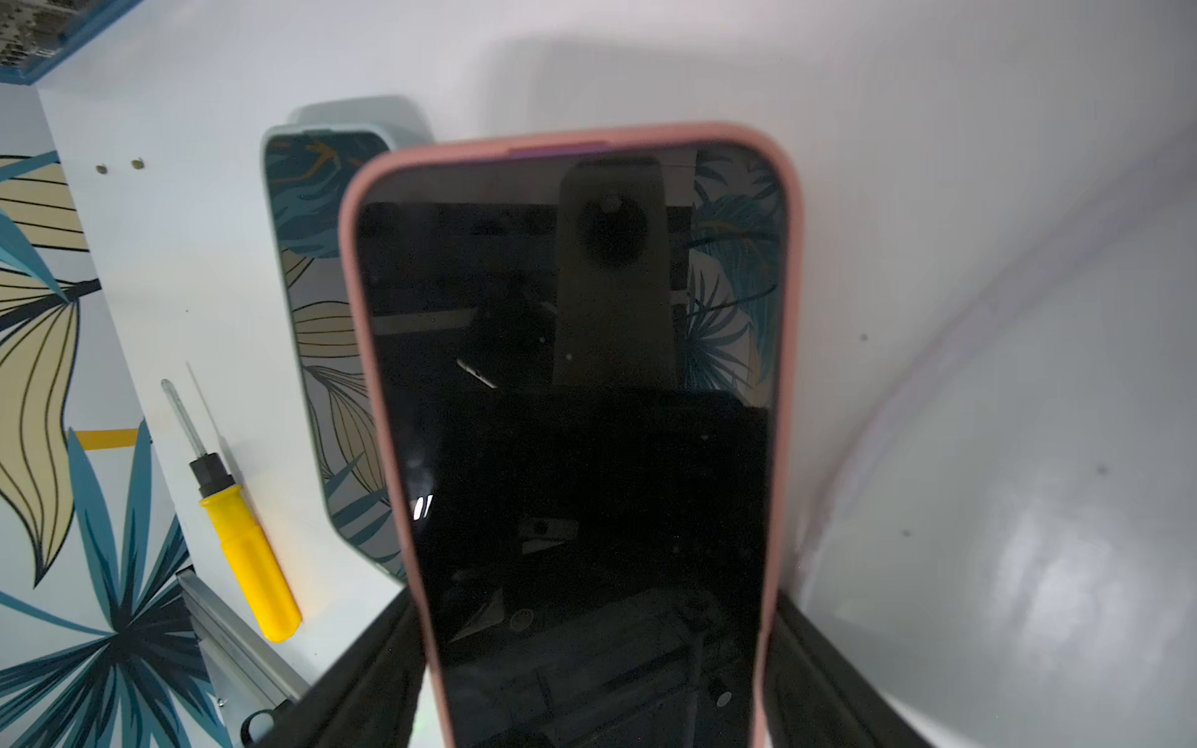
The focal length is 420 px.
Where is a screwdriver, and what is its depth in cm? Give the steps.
Location: (243, 538)
Opposite edges: (164, 379), (289, 636)
Span in the image = √((289 - 164)² + (636 - 379)²) = 286 px
Physical span ≈ 17.6 cm
Depth = focal length × physical span / span in the image = 420 × 17.6 / 286 = 25.8 cm
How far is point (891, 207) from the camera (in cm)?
6.6
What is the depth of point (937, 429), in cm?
7.1
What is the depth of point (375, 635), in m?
0.078
